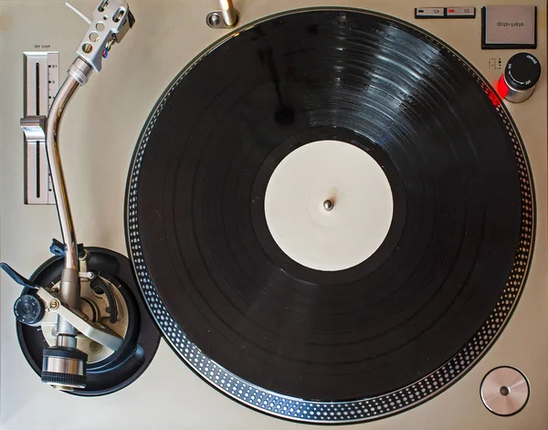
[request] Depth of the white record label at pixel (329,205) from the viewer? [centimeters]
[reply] 65
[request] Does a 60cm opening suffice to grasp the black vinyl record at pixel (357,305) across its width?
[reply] Yes.
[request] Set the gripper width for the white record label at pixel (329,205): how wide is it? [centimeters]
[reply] 10
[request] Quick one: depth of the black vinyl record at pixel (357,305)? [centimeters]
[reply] 63
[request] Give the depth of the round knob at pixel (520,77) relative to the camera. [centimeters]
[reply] 64
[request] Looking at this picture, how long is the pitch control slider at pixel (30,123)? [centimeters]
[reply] 12
